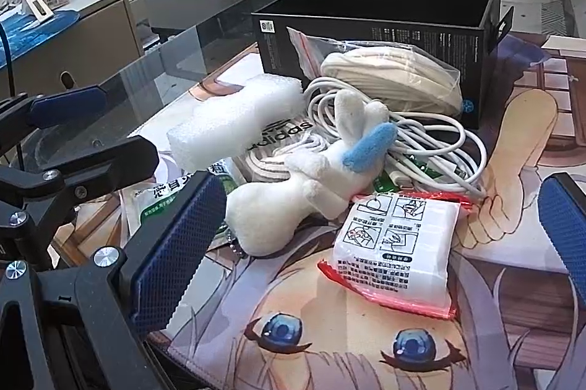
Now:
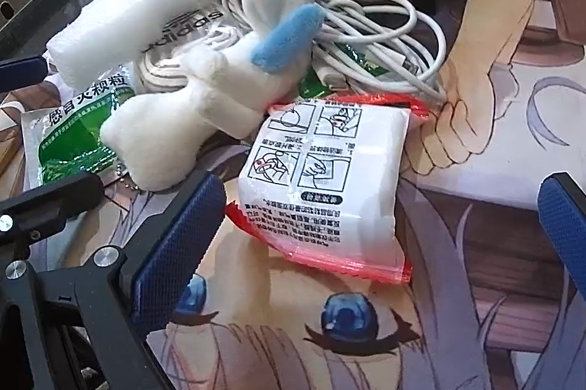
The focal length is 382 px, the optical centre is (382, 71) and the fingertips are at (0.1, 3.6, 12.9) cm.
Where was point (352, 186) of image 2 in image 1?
[419, 251]
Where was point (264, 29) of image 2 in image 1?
[351, 139]
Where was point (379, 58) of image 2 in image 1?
[437, 166]
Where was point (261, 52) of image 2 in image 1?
[350, 157]
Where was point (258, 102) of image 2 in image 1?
[346, 193]
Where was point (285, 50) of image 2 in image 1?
[368, 156]
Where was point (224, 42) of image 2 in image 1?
[317, 148]
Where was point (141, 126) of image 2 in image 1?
[255, 206]
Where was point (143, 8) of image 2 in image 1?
[251, 116]
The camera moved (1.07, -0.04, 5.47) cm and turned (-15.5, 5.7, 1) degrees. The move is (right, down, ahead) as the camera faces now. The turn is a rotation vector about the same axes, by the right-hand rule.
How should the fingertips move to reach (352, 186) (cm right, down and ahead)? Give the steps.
In image 1: (419, 251)
Lens distortion: too large to triangulate
Estimated depth ~ 10.6 cm
Right of the camera = (x - centre x) * depth / focal length = (352 - 382) * 10.6 / 382 = -0.8 cm
Down from the camera = (y - centre y) * depth / focal length = (186 - 71) * 10.6 / 382 = 3.2 cm
Offset = (right, down, depth) - fingertips = (-0.8, 3.2, 10.6) - (0.1, 3.6, 12.9) = (-0.9, -0.4, -2.3) cm
Would closing now pinch that exact spot? yes
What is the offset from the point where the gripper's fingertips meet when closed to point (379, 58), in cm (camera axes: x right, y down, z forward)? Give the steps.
In image 1: (437, 166)
Lens distortion: too large to triangulate
Estimated depth ~ 14.5 cm
Right of the camera = (x - centre x) * depth / focal length = (379 - 382) * 14.5 / 382 = -0.1 cm
Down from the camera = (y - centre y) * depth / focal length = (58 - 71) * 14.5 / 382 = -0.5 cm
Offset = (right, down, depth) - fingertips = (-0.1, -0.5, 14.5) - (0.1, 3.6, 12.9) = (-0.2, -4.1, 1.6) cm
Would closing now pinch that exact spot? no
